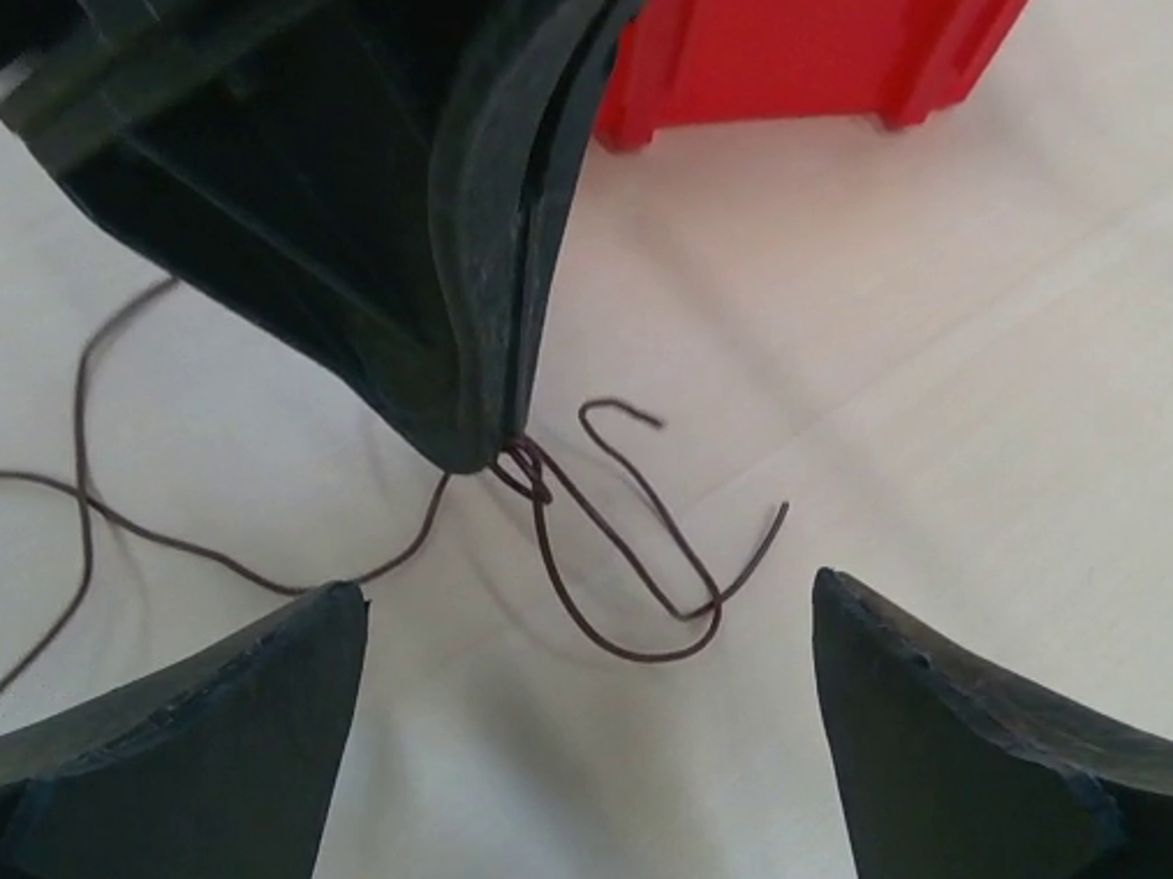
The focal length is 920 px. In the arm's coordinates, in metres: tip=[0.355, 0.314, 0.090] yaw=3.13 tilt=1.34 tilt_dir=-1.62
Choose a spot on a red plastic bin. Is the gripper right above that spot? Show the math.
Red plastic bin: at (780, 17)
Spot straight below the gripper: (551, 693)
Offset right in the picture ≈ 0.052 m
Offset up in the picture ≈ 0.169 m
Picture right, in the arm's axes = (cos(yaw), sin(yaw)) = (cos(3.13), sin(3.13)) = (-1.000, 0.012)
Picture up, in the arm's axes = (-sin(yaw), cos(yaw)) = (-0.012, -1.000)
Move = offset right · picture right + offset up · picture up = 0.052 · (-1.000, 0.012) + 0.169 · (-0.012, -1.000) = (-0.054, -0.168) m
New position = tip + move = (0.355, 0.314) + (-0.054, -0.168) = (0.301, 0.146) m
Length of the move = √((-0.054)² + (-0.168)²) = 0.176 m
Lined up (within 0.02 m)? 0.176 ≥ 0.02, so no
